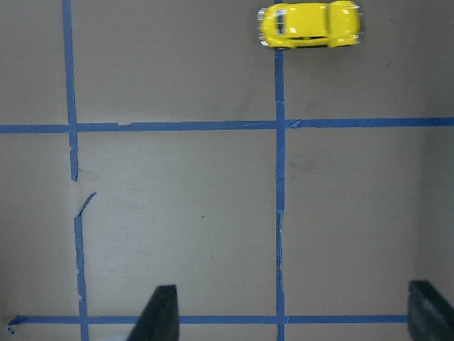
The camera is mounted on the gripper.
### Range to the car at pixel column 288, row 25? Answer in a sentence.
From where the picture was taken, the car at pixel column 288, row 25 is about 400 mm away.

### How should the TCP move vertically in its camera image, up or down, to point straight at the car at pixel column 288, row 25? Answer in a sentence.
For the jaws to point directly at the car at pixel column 288, row 25, the camera frame direction is up.

